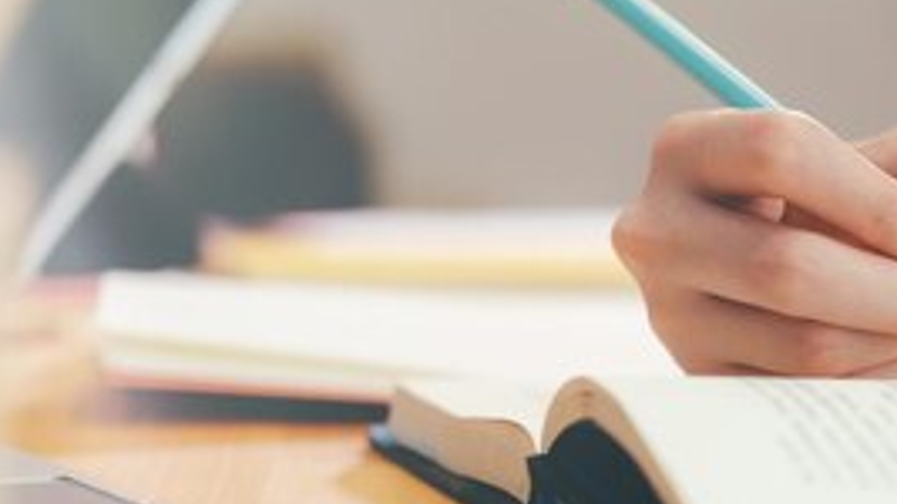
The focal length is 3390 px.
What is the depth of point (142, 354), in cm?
84.7
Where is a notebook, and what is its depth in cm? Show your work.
Location: (357, 334)
Edge pixels: (95, 327), (666, 354)
Size in the image = sqrt((666 - 95)**2 + (354 - 327)**2) = 572 px
True size ~ 14.6 cm
Distance from the camera = focal length * true size / size in the image = 3390 * 14.6 / 572 = 86.5 cm
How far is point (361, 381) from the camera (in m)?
0.828
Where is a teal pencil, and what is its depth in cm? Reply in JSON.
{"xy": [760, 99], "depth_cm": 75.6}
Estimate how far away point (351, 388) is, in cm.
82.6
